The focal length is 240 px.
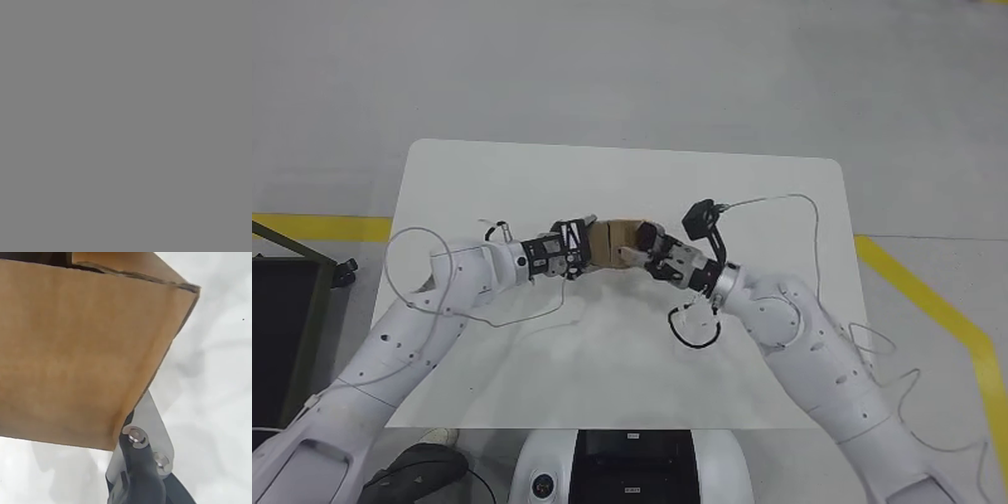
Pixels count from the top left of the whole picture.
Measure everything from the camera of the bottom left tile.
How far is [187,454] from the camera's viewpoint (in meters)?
0.18

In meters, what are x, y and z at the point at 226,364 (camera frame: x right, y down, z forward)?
(0.071, -0.010, 0.205)

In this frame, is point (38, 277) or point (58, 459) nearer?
point (38, 277)

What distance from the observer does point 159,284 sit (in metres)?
0.07

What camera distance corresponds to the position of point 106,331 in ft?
0.26

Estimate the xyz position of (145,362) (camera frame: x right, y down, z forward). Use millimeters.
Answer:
(7, -6, 92)

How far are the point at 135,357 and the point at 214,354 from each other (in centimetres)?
13.5

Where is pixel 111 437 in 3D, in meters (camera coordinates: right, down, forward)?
(-0.006, 0.028, 0.115)

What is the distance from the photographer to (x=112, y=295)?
7.3 cm

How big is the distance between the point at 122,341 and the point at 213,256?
19.7 centimetres

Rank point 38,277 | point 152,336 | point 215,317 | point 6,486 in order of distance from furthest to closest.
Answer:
point 215,317 > point 6,486 > point 152,336 > point 38,277

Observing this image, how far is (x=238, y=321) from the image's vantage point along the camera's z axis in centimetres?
21.6

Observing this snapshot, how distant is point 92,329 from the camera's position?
79mm

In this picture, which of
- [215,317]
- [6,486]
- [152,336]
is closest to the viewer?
[152,336]

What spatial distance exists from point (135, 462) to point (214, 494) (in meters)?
0.12

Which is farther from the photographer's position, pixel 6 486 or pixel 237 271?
pixel 237 271

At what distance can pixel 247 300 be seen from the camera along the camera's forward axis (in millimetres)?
222

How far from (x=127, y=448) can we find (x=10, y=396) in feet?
0.17

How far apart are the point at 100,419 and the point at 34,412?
0.03m

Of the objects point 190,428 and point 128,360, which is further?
point 190,428

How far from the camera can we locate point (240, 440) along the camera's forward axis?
0.19 meters

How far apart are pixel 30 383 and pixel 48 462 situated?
116mm

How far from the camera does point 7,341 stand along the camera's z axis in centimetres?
7.7
